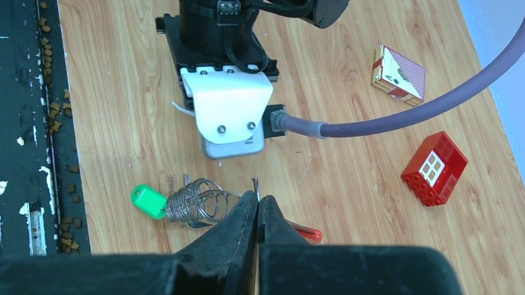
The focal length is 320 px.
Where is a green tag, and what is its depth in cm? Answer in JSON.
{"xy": [148, 200], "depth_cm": 29.9}
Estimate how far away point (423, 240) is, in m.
0.45
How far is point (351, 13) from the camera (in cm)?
50.5
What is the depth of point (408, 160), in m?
0.48
